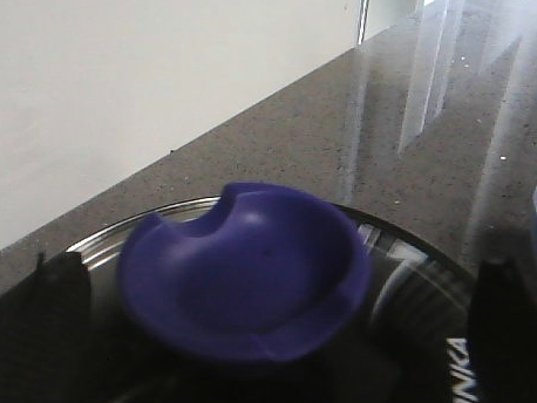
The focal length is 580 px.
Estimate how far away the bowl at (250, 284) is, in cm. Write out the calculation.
Actual size ~ 8.4 cm
Opposite edges: (117, 274), (368, 274)
Size in the image = 368 - 117 = 251 px
Distance from the camera = focal length * actual size / size in the image = 580 * 8.4 / 251 = 19.4 cm
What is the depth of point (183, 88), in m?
0.52
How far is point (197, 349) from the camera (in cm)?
17.2
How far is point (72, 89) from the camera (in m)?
0.42
